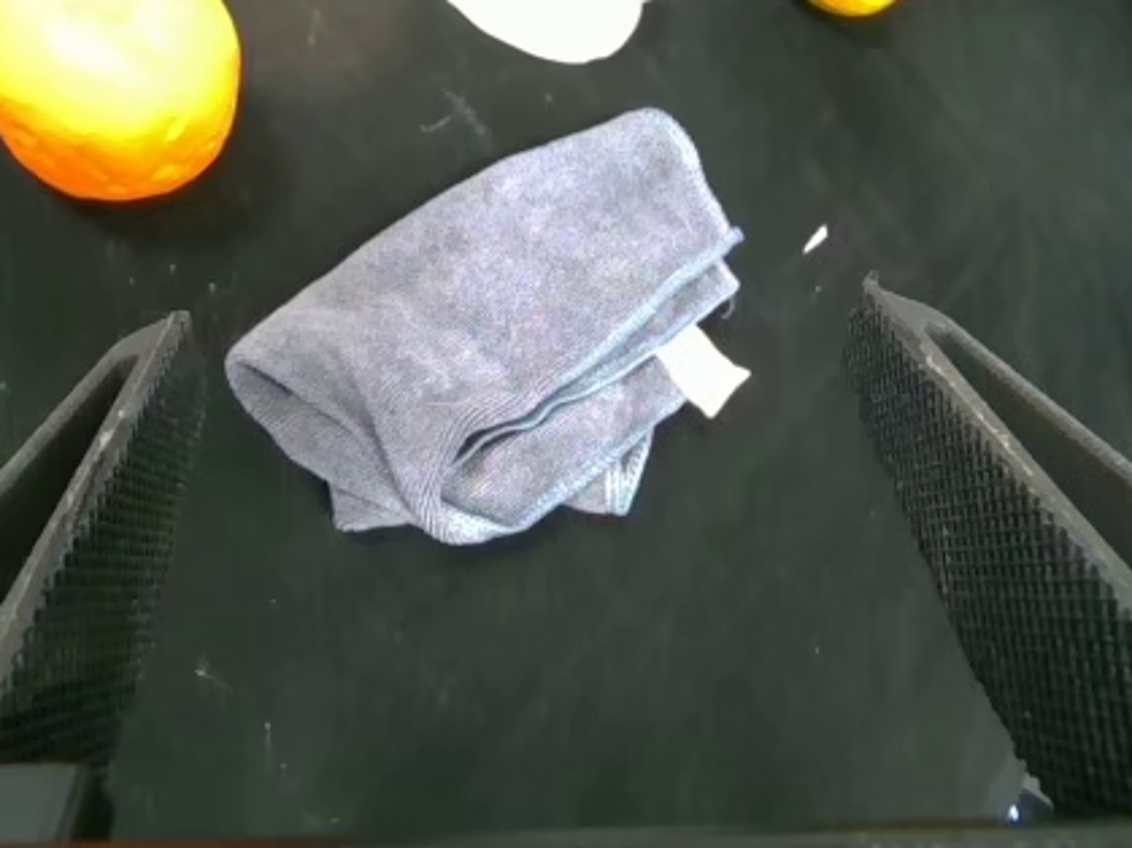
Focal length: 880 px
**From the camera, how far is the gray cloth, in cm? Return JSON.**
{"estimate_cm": 27.1}

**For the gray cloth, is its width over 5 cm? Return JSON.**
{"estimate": true}

